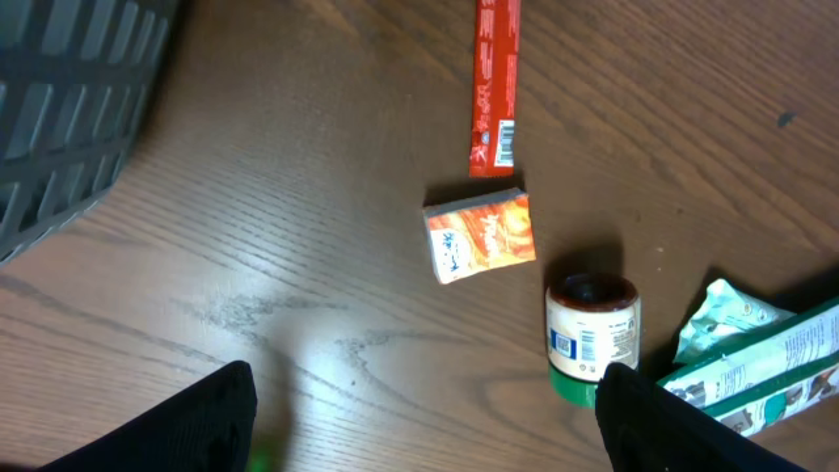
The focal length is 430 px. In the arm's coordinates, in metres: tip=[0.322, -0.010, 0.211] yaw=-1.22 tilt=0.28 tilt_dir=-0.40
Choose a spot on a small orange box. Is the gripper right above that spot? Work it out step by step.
Small orange box: pixel (479, 228)
Spot straight below the gripper: (361, 206)
Offset right in the picture ≈ 0.078 m
Offset up in the picture ≈ -0.011 m
Picture right, in the arm's axes = (cos(yaw), sin(yaw)) = (cos(-1.22), sin(-1.22)) = (0.344, -0.939)
Picture up, in the arm's axes = (-sin(yaw), cos(yaw)) = (0.939, 0.344)
Move = offset right × picture right + offset up × picture up = 0.078 × (0.344, -0.939) + (-0.011) × (0.939, 0.344) = (0.017, -0.077) m
New position = tip + move = (0.322, -0.010) + (0.017, -0.077) = (0.339, -0.087) m
Distance to move = √(0.017² + (-0.077)²) = 0.079 m
Lined up (within 0.02 m)? 0.079 ≥ 0.02, so no
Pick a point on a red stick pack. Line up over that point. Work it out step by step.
Red stick pack: pixel (490, 142)
Spot straight below the gripper: (361, 206)
Offset right in the picture ≈ 0.090 m
Offset up in the picture ≈ 0.046 m
Picture right, in the arm's axes = (cos(yaw), sin(yaw)) = (cos(-1.22), sin(-1.22)) = (0.344, -0.939)
Picture up, in the arm's axes = (-sin(yaw), cos(yaw)) = (0.939, 0.344)
Move = offset right × picture right + offset up × picture up = 0.090 × (0.344, -0.939) + 0.046 × (0.939, 0.344) = (0.074, -0.069) m
New position = tip + move = (0.322, -0.010) + (0.074, -0.069) = (0.396, -0.079) m
Distance to move = √(0.074² + (-0.069)²) = 0.101 m
Lined up before moving (within 0.02 m)? 0.101 ≥ 0.02, so no
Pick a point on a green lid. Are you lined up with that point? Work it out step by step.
Green lid: pixel (574, 391)
Spot straight below the gripper: (361, 206)
Offset right in the picture ≈ 0.154 m
Offset up in the picture ≈ -0.136 m
Picture right, in the arm's axes = (cos(yaw), sin(yaw)) = (cos(-1.22), sin(-1.22)) = (0.344, -0.939)
Picture up, in the arm's axes = (-sin(yaw), cos(yaw)) = (0.939, 0.344)
Move = offset right × picture right + offset up × picture up = 0.154 × (0.344, -0.939) + (-0.136) × (0.939, 0.344) = (-0.075, -0.191) m
New position = tip + move = (0.322, -0.010) + (-0.075, -0.191) = (0.247, -0.201) m
Distance to move = √((-0.075)² + (-0.191)²) = 0.205 m
Lined up (within 0.02 m)? 0.205 ≥ 0.02, so no
